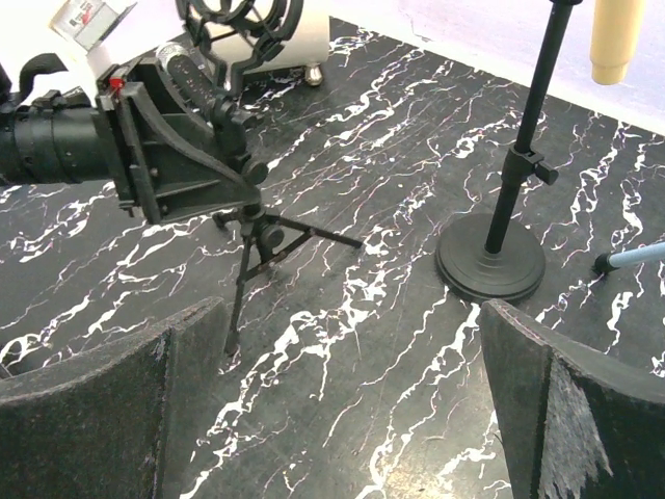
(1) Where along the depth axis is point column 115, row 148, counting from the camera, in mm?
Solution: 310 millimetres
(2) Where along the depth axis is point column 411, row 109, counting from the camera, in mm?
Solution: 636 millimetres
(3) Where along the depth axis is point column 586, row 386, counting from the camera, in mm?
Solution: 74 millimetres
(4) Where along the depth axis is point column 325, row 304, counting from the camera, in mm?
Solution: 449 millimetres
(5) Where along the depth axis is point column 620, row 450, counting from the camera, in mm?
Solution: 63 millimetres
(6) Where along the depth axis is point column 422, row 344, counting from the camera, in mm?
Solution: 412 millimetres
